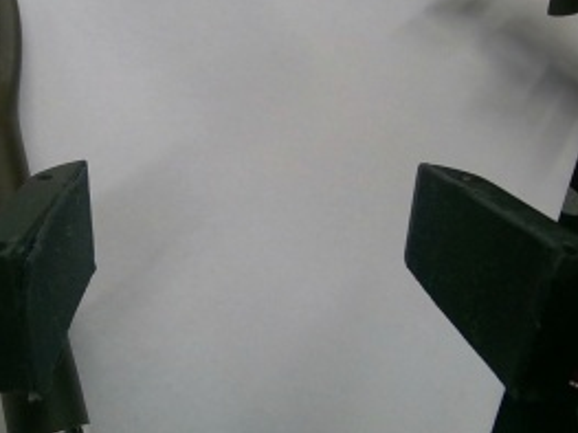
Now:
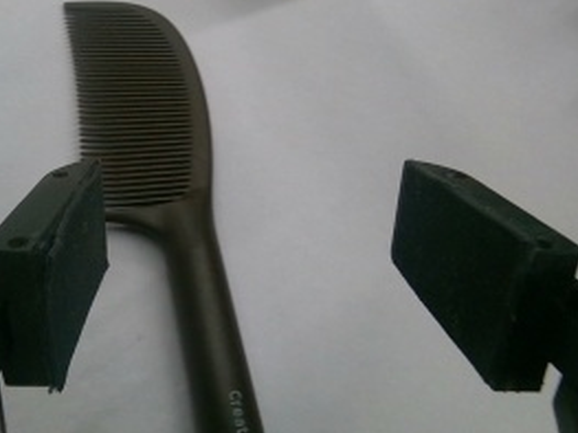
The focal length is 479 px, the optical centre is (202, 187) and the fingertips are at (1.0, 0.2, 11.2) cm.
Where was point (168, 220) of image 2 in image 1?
out of view
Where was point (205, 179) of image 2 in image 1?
[10, 75]
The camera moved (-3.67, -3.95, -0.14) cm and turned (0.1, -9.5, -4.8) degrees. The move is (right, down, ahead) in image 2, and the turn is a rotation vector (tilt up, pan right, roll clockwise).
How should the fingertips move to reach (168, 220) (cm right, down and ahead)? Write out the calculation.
Same point in image 1: out of view, so can't triangulate
Depth ≈ 16.5 cm
Right of the camera = (x - centre x) · depth / focal length = (168 - 202) · 16.5 / 479 = -1.2 cm
Down from the camera = (y - centre y) · depth / focal length = (220 - 187) · 16.5 / 479 = 1.1 cm
Offset = (right, down, depth) - fingertips = (-1.2, 1.1, 16.5) - (1.0, 0.2, 11.2) = (-2.2, 0.9, 5.3) cm
If I closed now, would that point be between the fingertips? no
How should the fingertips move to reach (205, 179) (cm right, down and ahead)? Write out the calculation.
Same point in image 1: (10, 75)
Lens distortion: small
Without the rotation = (10, 75) rotated by (-0.1, 9.5, 4.8) degrees = (106, 70)
Shift in y = 70 - 179 = -109 px
Pixels from centre = 70 - 187 = -117 px
Depth = (focal length · move down - pixels from centre · move ahead) / shift = (479 · (-3.95) - (-117) · (-0.14)) / (-109) = (-1892.05 - 16.38) / (-109) = -1908.43 / (-109) = 17.5 cm
Right of the camera = (x - centre x) · depth / focal length = (205 - 202) · 17.5 / 479 = 0.1 cm
Down from the camera = (y - centre y) · depth / focal length = (179 - 187) · 17.5 / 479 = -0.3 cm
Offset = (right, down, depth) - fingertips = (0.1, -0.3, 17.5) - (1.0, 0.2, 11.2) = (-0.9, -0.5, 6.3) cm
If I closed now, would that point be between the fingertips? no
